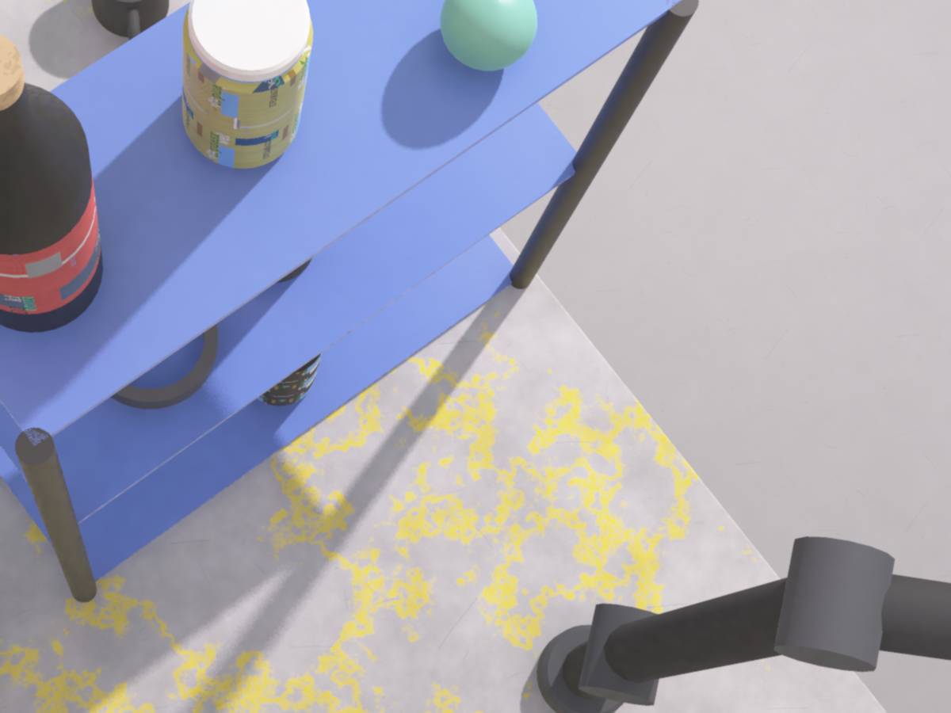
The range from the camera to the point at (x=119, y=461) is 5 feet.
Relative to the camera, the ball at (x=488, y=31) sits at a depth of 4 feet.
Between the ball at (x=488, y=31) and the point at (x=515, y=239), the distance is 4 feet.
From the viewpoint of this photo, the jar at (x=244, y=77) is 3 feet away.
